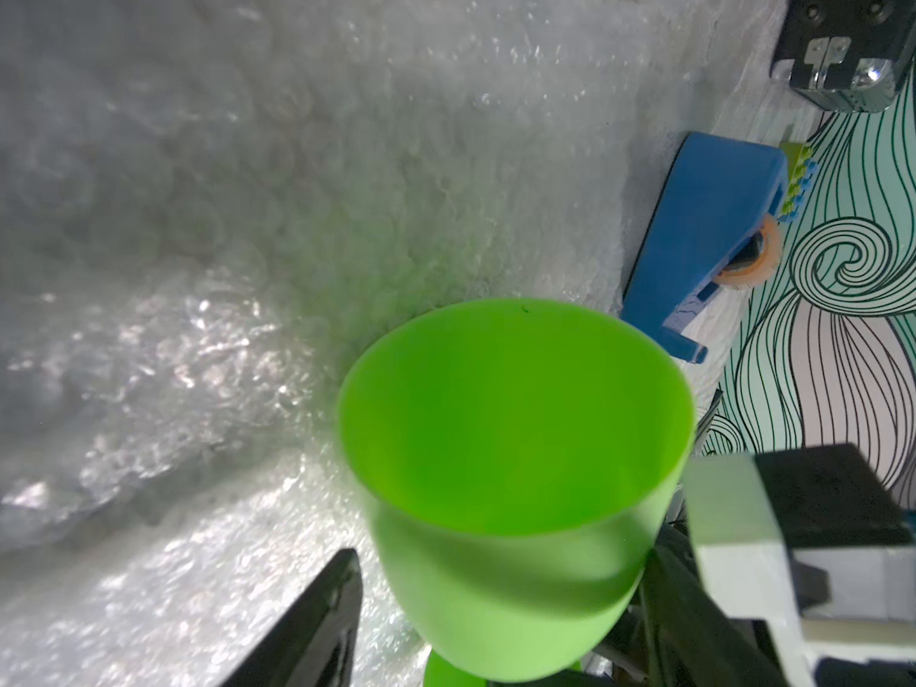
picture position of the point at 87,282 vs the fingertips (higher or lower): Higher
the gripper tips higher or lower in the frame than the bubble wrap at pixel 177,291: Lower
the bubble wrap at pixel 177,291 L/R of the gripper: Left
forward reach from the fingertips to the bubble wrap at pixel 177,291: 1 centimeter
